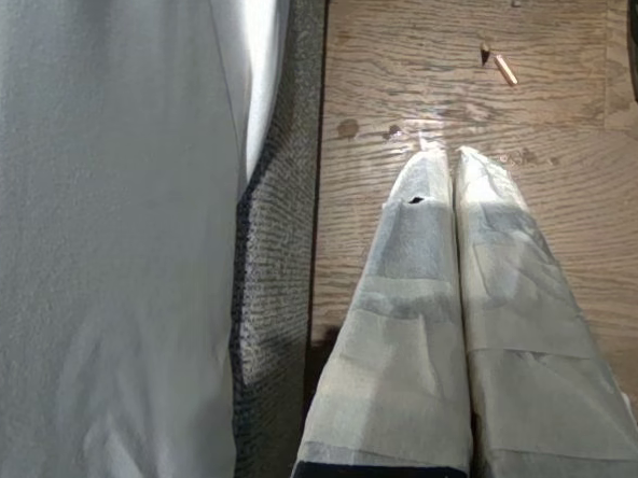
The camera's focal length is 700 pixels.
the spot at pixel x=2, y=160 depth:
12.4 centimeters
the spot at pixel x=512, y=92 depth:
64.0 centimeters
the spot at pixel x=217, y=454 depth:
24.9 centimeters
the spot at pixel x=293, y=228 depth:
43.3 centimeters
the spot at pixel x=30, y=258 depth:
13.4 centimeters
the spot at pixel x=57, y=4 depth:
13.8 centimeters
